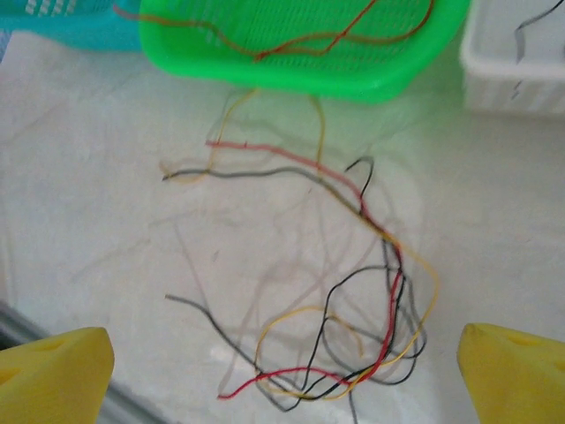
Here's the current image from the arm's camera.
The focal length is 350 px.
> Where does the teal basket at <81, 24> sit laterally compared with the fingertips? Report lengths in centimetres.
Left: 18.9cm.
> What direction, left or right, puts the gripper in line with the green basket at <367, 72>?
Right.
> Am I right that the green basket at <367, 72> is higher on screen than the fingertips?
Yes.
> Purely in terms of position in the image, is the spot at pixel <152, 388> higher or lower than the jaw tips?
Lower.
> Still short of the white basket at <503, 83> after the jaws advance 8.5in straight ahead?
No.
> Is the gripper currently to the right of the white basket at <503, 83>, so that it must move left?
No.
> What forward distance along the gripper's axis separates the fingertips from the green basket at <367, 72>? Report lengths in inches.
6.5in.
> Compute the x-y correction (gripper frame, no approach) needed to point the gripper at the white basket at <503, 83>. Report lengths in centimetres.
Right: 13.7cm, up: 5.1cm.
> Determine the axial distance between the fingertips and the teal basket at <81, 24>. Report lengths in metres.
0.301m.
